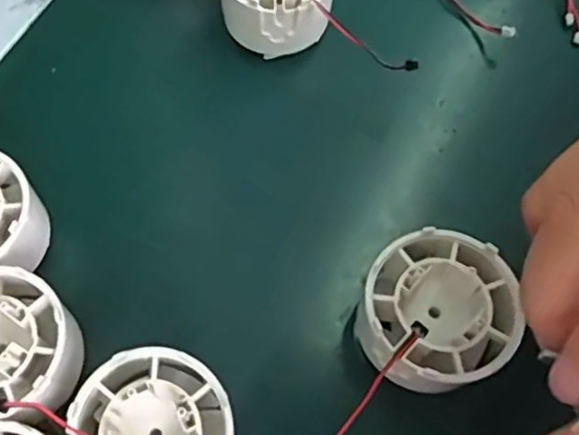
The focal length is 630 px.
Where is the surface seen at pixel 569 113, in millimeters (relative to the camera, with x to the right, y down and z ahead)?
(126, -48, 297)

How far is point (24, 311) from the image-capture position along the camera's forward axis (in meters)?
0.21

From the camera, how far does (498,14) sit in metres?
0.32

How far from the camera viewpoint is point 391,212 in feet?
0.89

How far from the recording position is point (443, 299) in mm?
230

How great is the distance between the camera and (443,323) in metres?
0.23

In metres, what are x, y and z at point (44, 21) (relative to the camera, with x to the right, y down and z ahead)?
(-0.121, -0.096, 0.293)

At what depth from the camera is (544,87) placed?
0.30m

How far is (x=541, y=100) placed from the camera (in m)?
0.30

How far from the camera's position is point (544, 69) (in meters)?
0.31

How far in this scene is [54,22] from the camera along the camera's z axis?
0.29 metres

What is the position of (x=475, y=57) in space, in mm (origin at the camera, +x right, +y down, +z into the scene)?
(87, -77, 306)
